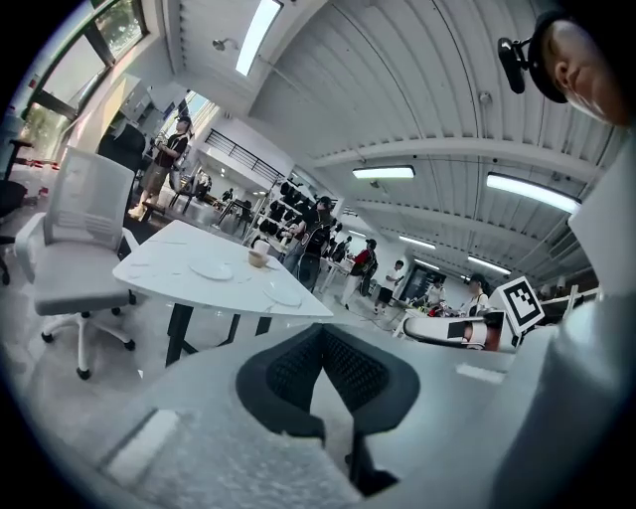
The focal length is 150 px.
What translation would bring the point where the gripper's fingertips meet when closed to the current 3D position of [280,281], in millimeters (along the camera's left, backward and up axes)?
(197, -582, -98)

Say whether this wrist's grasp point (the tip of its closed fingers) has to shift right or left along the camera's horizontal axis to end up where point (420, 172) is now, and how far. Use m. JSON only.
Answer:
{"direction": "right", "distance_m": 1.758}

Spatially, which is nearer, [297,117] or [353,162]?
[297,117]

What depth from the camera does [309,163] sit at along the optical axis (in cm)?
357.9

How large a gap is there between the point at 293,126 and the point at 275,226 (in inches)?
83.04

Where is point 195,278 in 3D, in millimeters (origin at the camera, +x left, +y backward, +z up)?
(344, -340, -80)

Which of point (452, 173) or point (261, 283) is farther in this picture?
point (452, 173)

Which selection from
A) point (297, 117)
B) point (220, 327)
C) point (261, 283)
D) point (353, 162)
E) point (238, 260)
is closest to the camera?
point (261, 283)

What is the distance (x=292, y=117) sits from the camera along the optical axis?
2.288 metres

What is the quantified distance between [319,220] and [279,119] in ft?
8.179

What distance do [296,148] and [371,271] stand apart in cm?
348.9

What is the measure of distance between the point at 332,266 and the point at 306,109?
10.463ft

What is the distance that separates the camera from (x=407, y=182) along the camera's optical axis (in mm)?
2659

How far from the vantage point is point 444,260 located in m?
4.560

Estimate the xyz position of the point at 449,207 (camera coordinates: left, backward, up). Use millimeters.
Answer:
(-2730, -2552, 905)

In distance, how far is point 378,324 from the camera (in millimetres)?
3182

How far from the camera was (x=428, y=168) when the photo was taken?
78.97 inches

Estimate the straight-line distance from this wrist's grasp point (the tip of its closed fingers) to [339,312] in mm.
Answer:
3121

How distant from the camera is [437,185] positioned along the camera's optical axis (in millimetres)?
2235

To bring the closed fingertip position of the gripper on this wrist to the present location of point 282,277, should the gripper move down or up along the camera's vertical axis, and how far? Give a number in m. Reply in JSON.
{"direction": "down", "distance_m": 0.094}

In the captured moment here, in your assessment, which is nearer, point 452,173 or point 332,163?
point 452,173

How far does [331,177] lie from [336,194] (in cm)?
53.7

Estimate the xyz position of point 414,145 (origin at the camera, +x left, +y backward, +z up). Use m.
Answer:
(-1.306, -1.639, 1.450)

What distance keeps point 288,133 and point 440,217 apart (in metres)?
3.966

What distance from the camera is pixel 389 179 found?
9.580 feet

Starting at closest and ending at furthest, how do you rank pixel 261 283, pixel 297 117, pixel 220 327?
1. pixel 261 283
2. pixel 220 327
3. pixel 297 117

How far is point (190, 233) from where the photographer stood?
0.618 m
